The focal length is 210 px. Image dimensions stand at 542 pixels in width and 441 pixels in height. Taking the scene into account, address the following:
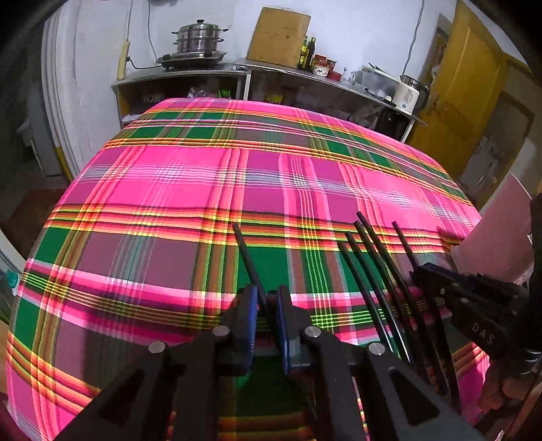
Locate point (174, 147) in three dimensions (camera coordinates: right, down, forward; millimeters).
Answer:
(-112, -107, 215)

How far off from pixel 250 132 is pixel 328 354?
277mm

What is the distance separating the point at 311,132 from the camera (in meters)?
0.31

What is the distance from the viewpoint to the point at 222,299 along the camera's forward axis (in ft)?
0.40

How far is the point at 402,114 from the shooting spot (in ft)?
3.38

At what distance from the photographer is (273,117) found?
0.33m

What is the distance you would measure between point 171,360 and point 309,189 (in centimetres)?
18.5

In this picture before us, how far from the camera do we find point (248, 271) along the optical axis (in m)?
0.14

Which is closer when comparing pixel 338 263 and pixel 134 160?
pixel 338 263

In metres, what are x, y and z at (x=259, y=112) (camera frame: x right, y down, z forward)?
(-0.016, -0.230, 0.335)

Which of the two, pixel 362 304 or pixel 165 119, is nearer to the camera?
pixel 362 304

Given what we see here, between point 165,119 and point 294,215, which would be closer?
point 294,215

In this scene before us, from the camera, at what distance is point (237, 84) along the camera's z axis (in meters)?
0.82

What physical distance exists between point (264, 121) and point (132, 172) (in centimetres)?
22.2

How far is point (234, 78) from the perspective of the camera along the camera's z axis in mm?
812

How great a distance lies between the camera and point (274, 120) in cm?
31.4

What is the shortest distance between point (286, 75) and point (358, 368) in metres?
1.44

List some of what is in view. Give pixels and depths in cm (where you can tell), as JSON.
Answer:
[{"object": "holder", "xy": [501, 231]}, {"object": "thin black chopstick", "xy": [246, 253], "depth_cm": 14.6}, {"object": "kettle", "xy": [410, 95], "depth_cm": 78.0}]
